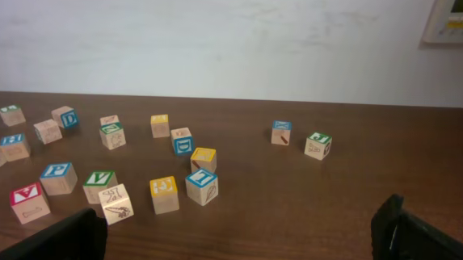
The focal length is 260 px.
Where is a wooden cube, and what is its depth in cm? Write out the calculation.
Position in the image: (114, 199)
Endpoints: (110, 188), (121, 219)
Span in the image = sqrt((121 - 110)^2 + (219 - 188)^2) = 33 px
Real span ≈ 4.0 cm
Depth = focal length * real span / span in the image = 260 * 4.0 / 33 = 31.5 cm
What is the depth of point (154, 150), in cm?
44.8
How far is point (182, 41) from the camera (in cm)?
58.6
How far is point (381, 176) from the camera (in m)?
0.39
